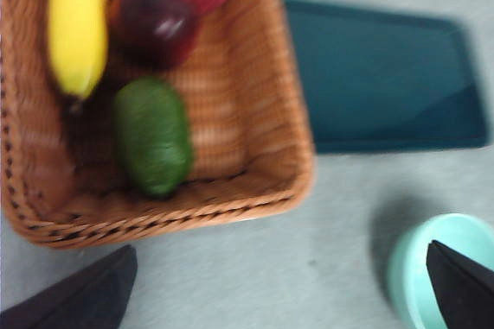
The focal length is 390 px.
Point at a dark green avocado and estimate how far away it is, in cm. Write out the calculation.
Location: (155, 135)
Endpoints: (144, 77), (162, 197)
Size in the image = √((162 − 144)² + (197 − 77)²) = 121 px
Real size ≈ 8.6 cm
Distance from the camera = focal length × real size / size in the image = 390 × 8.6 / 121 = 27.7 cm
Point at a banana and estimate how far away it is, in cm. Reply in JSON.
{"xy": [76, 16], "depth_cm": 26.7}
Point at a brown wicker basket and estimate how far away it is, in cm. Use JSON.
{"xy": [292, 145], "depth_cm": 29.5}
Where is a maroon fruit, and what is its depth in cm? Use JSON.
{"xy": [157, 22], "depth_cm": 26.8}
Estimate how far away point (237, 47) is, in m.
0.34
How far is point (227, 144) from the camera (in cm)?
32.9
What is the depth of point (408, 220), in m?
0.39
